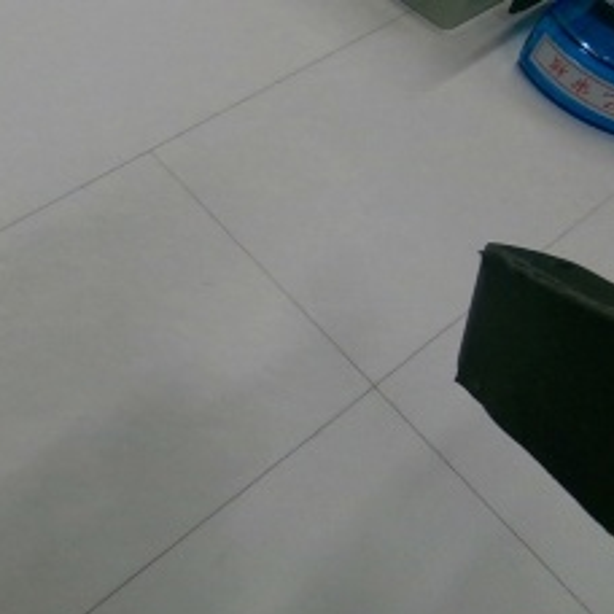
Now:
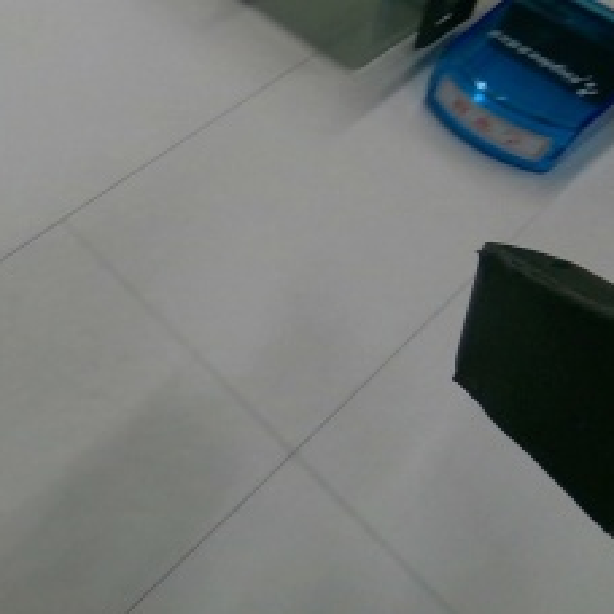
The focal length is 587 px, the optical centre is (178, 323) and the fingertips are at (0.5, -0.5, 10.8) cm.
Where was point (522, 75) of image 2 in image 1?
out of view
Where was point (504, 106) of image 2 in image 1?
[608, 66]
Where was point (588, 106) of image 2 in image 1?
out of view
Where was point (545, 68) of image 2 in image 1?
out of view
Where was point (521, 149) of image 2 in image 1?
out of view
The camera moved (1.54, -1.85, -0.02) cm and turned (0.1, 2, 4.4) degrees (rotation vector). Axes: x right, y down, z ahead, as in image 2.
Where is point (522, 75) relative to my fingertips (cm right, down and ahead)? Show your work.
In image 1: out of view, so can't triangulate
Depth ≈ 17.5 cm
Right of the camera ≈ 10.4 cm
Down from the camera ≈ -7.5 cm
Offset = (right, down, depth) − fingertips = (10.4, -7.5, 17.5) − (0.5, -0.5, 10.8) = (9.9, -7.0, 6.7) cm
Would closing now pinch that exact spot? no
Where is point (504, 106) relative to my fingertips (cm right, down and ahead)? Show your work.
In image 1: (608, 66)
Lens distortion: small
With the camera's turn undone = (608, 66) rotated by (-0.1, -2, -4.4) degrees = (557, 43)
Shift in y = 43 − 106 = -63 px
Pixels from centre = 43 − 323 = -280 px
Depth = (focal length × move down − pixels from centre × move ahead) ÷ shift = (587 × (-1.85) − (-280) × (-0.02)) ÷ (-63) = (-1085.95 − 5.6) ÷ (-63) = -1091.55 ÷ (-63) = 17.3 cm
Right of the camera ≈ 9.8 cm
Down from the camera ≈ -6.5 cm
Offset = (right, down, depth) − fingertips = (9.8, -6.5, 17.3) − (0.5, -0.5, 10.8) = (9.3, -6.0, 6.5) cm
Would closing now pinch that exact spot? no
